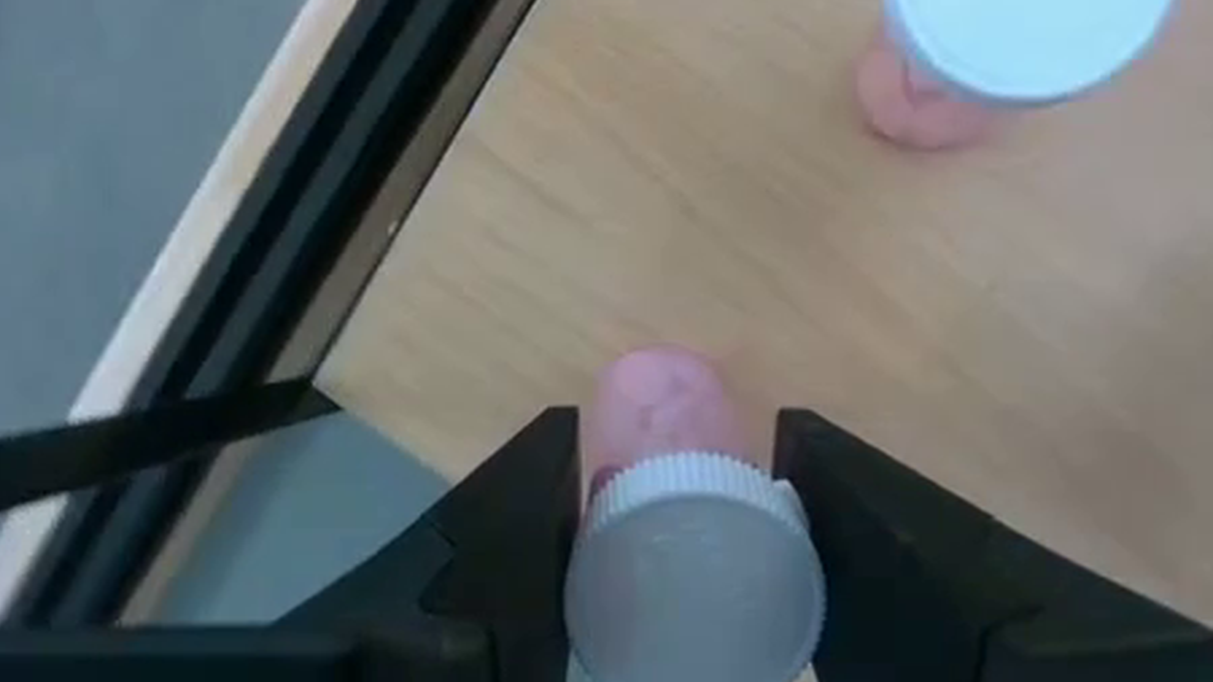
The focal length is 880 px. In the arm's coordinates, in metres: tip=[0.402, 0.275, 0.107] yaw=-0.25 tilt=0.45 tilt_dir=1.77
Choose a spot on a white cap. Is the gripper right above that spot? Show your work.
White cap: at (696, 586)
Spot straight below the gripper: (681, 446)
Gap right in the image: about 0.005 m
Gap up in the image: about -0.009 m
Image right, in the arm's axes = (cos(yaw), sin(yaw)) = (cos(-0.25), sin(-0.25)) = (0.969, -0.247)
Image up, in the arm's axes = (-sin(yaw), cos(yaw)) = (0.247, 0.969)
Move = gap right * image right + gap up * image up = 0.005 * (0.969, -0.247) + (-0.009) * (0.247, 0.969) = (0.003, -0.010) m
New position = tip + move = (0.402, 0.275) + (0.003, -0.010) = (0.405, 0.265) m
Distance to move = sqrt(0.003^2 + (-0.010)^2) = 0.010 m
Lined up (within 0.02 m)? 0.010 < 0.02, so yes
